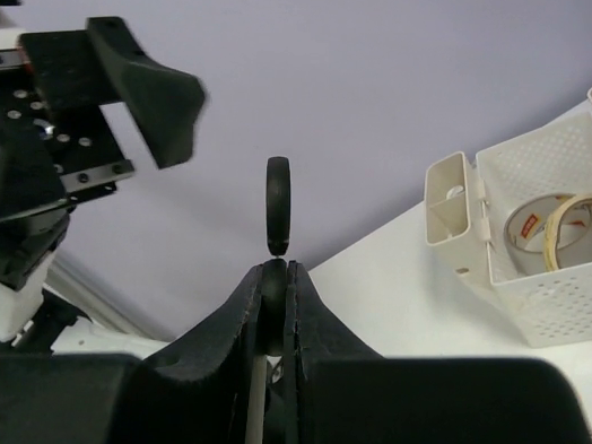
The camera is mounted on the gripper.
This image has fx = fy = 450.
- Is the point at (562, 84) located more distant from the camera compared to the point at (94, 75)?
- Yes.
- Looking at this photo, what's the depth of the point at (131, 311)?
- 78.8 cm.
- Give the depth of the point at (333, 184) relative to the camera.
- 68.4 cm.
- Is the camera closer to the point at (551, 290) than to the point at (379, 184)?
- Yes.
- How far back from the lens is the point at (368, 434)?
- 3.0 cm.
